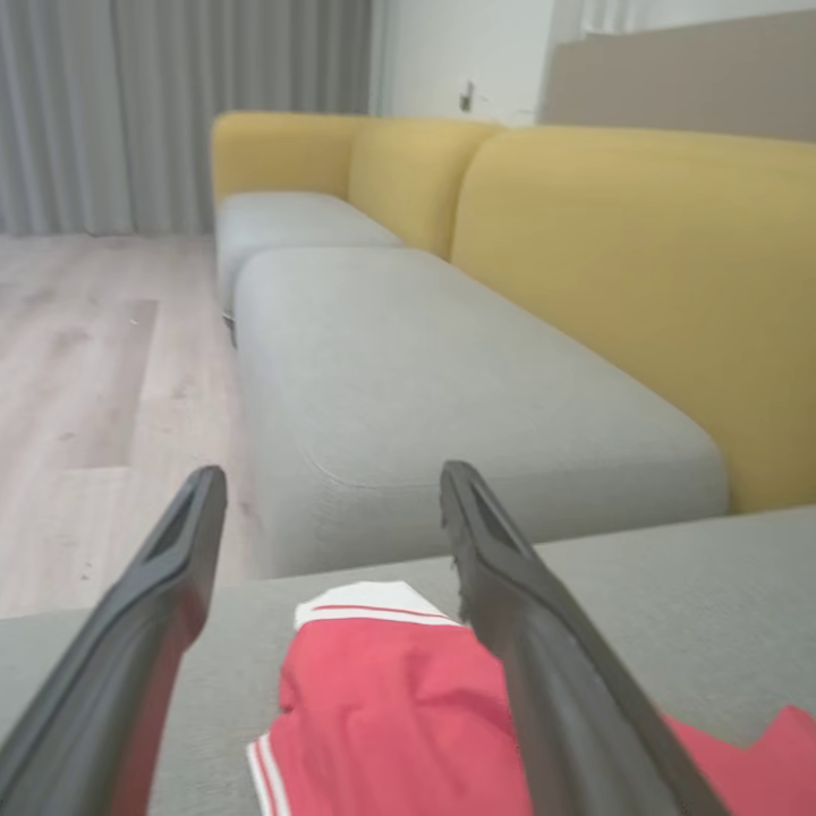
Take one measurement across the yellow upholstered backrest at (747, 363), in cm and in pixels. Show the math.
Real size ≈ 50.9 cm
Opposite edges: (734, 503), (768, 141)
Apparent size = √((768 - 734)² + (503 - 141)²) = 364 px
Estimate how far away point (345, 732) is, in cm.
26.8
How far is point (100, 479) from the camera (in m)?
1.149
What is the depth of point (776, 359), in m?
0.667
